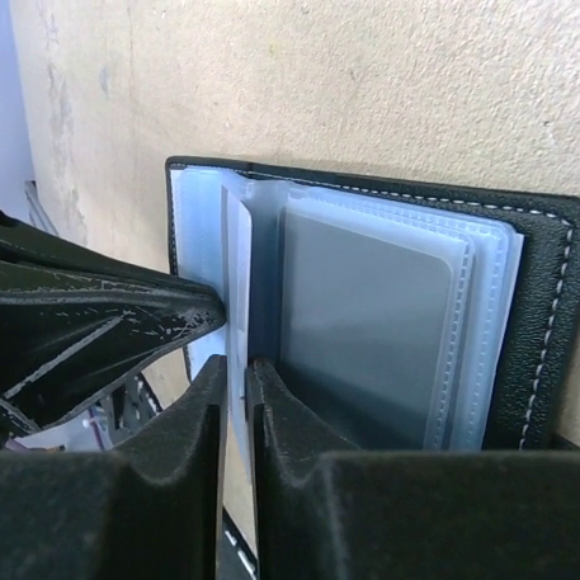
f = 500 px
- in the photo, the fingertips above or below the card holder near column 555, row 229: below
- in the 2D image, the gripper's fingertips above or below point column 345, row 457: above
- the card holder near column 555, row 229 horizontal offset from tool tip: 0.051 m to the right
